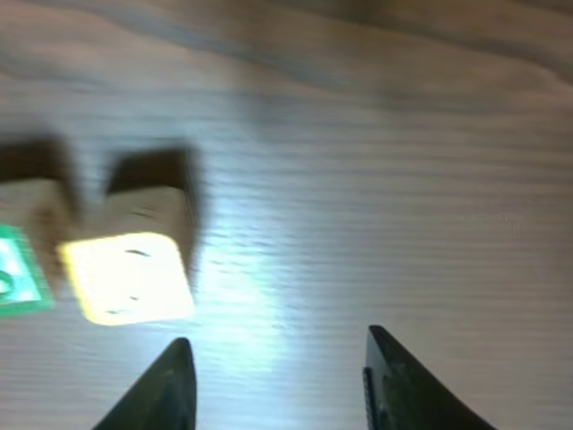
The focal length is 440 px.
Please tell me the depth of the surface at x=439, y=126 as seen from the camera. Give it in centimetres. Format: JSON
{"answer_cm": 14.4}
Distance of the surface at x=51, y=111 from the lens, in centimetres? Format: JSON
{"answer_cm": 13.1}
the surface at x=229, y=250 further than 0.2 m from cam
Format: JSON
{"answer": false}
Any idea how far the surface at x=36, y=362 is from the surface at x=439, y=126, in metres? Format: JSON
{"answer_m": 0.181}
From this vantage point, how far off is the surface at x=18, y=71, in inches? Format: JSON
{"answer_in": 4.9}
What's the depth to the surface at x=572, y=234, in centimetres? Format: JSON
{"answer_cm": 16.8}
